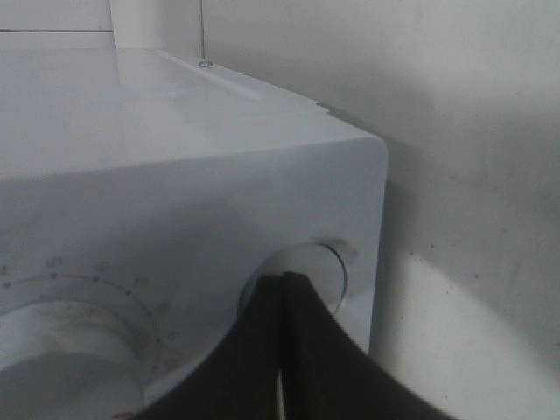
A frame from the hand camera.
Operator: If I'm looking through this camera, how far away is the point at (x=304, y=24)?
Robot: 19cm.
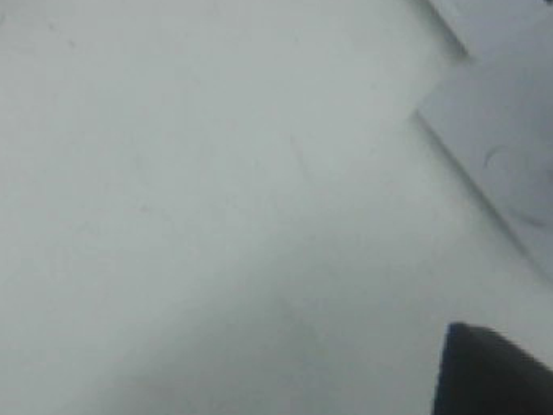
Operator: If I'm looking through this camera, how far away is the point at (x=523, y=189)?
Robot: 32cm.
